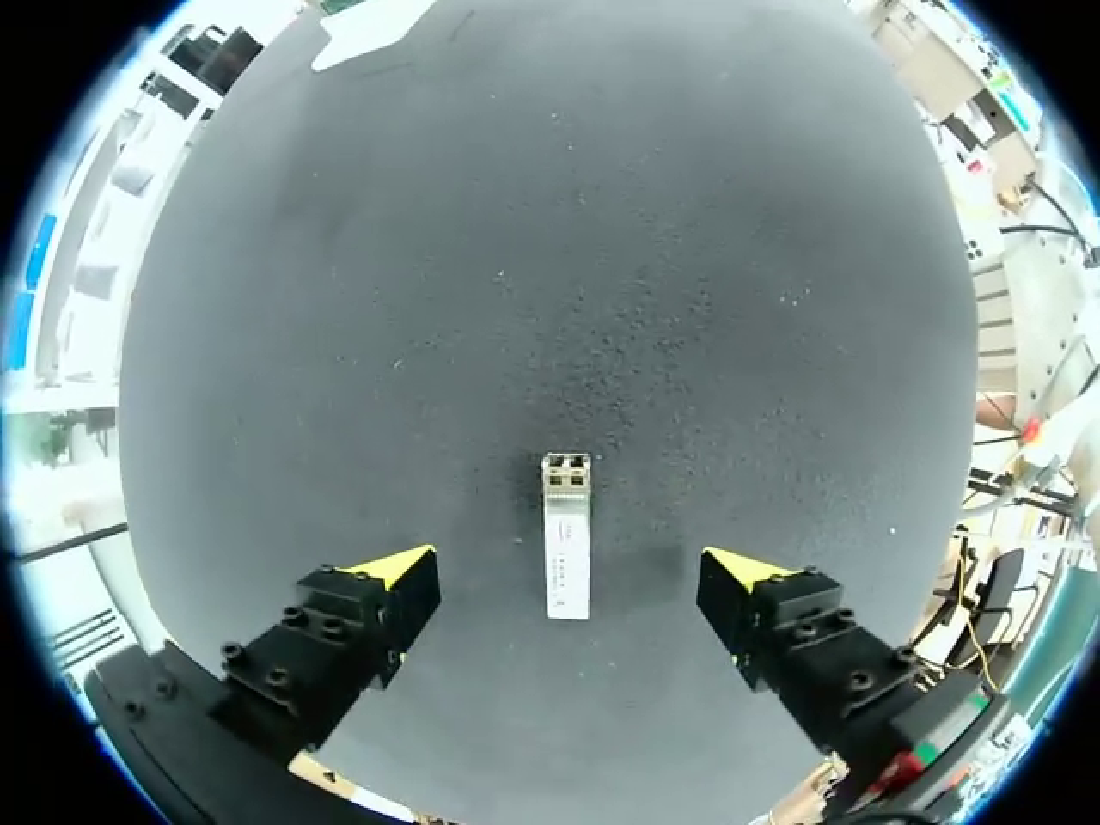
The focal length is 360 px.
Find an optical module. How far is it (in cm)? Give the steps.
Pixel: (566, 538)
Edges: (545, 536), (590, 536)
Span in the image = 590 - 545 = 45 px
Physical span ≈ 1.3 cm
Depth = focal length · physical span / span in the image = 360 · 1.3 / 45 = 10.4 cm
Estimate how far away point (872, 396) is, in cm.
10.4
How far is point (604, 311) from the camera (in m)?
0.109
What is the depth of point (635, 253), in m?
0.108
